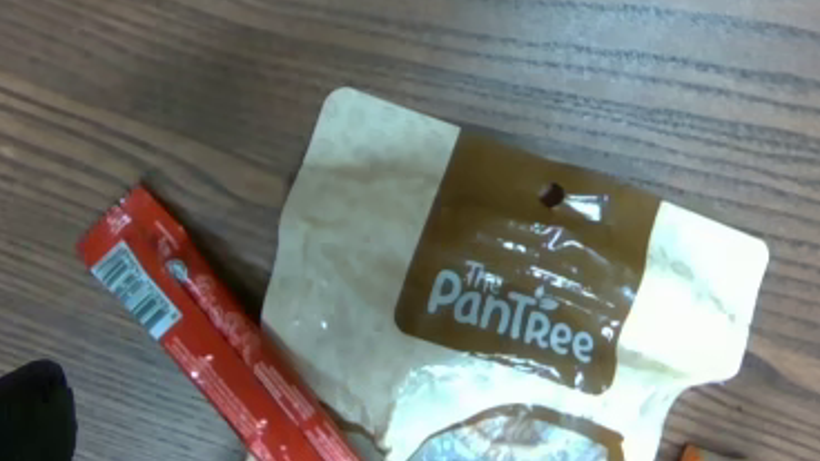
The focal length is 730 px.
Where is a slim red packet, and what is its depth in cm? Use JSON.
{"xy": [141, 257], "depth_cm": 23.2}
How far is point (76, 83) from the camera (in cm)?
23.1
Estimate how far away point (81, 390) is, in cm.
24.8
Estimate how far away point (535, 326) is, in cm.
22.0
